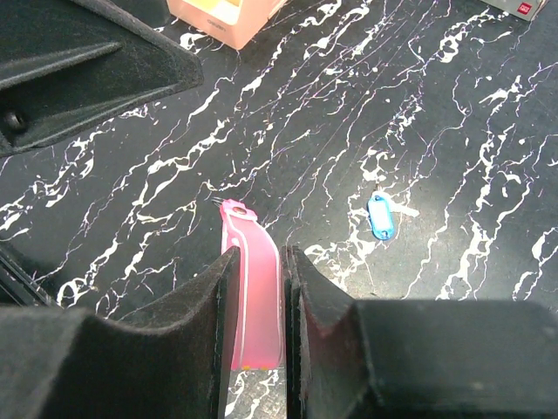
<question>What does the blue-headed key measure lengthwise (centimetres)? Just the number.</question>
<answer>5.5</answer>
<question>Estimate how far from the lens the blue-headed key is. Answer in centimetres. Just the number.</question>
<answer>36.5</answer>
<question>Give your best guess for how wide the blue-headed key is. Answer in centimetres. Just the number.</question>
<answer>2.5</answer>
